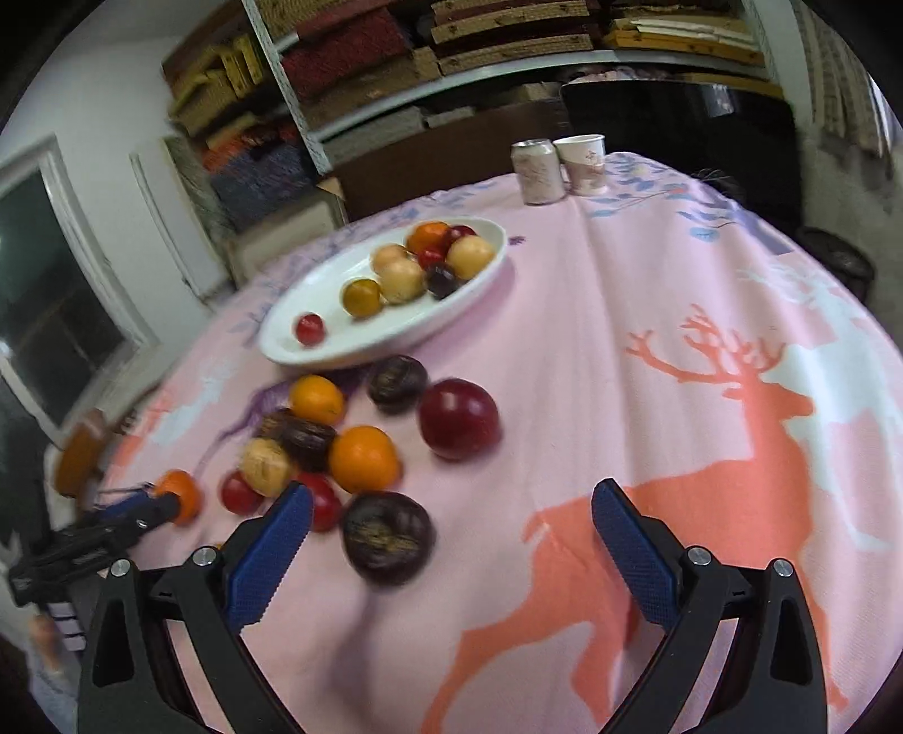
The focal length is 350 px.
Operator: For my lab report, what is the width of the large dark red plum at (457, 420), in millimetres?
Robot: 39 millimetres
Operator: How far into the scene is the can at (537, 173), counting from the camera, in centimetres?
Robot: 39.2 centimetres
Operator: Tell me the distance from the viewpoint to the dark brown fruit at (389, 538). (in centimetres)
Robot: 13.7 centimetres
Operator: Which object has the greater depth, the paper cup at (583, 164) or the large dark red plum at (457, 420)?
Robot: The paper cup
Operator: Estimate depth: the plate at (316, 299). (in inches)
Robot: 14.8 inches
